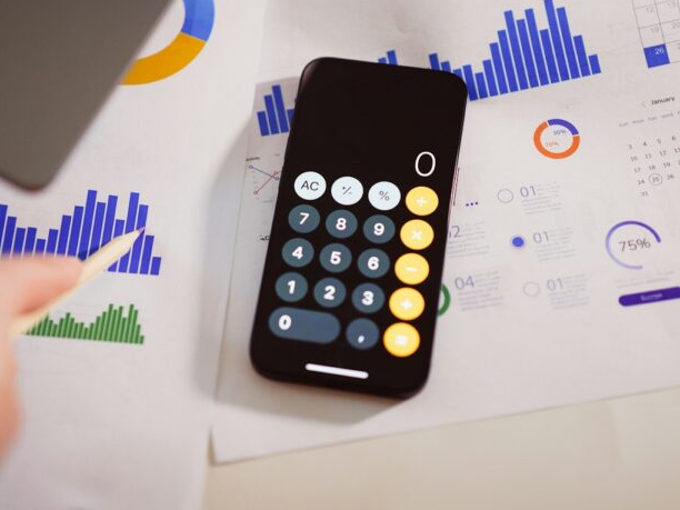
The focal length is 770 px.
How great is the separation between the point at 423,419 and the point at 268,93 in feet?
0.74

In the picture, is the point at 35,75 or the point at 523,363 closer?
the point at 35,75

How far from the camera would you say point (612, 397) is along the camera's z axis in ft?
1.43

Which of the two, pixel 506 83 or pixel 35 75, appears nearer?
pixel 35 75

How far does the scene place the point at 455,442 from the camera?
0.43 meters

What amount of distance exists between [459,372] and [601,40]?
0.23 metres

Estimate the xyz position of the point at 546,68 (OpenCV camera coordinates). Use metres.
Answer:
(0.13, -0.12, 0.50)

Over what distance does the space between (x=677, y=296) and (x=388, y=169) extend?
0.18 m

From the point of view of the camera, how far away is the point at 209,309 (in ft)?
1.48

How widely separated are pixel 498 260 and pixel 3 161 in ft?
0.91

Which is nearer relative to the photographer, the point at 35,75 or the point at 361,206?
the point at 35,75

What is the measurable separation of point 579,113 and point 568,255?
9cm

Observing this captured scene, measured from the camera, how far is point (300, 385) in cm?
44

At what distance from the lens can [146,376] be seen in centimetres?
43

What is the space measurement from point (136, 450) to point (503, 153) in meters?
0.28

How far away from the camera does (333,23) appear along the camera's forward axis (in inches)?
20.0

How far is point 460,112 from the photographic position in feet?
1.56

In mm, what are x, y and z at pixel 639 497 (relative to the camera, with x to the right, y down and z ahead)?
(158, 129, 421)

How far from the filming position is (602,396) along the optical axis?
1.43 feet

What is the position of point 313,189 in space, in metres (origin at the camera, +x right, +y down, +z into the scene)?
(-0.02, -0.04, 0.46)

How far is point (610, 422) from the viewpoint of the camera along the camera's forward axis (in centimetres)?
43
